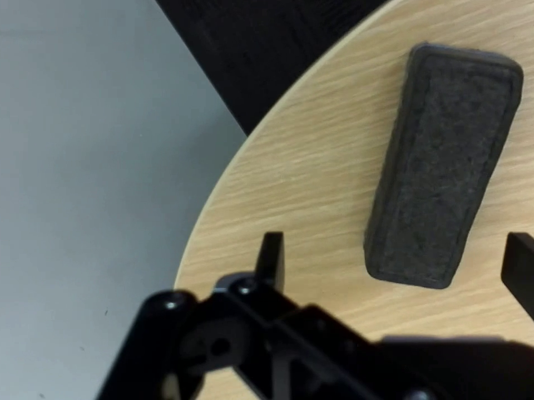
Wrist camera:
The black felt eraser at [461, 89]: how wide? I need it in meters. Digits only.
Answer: 0.051
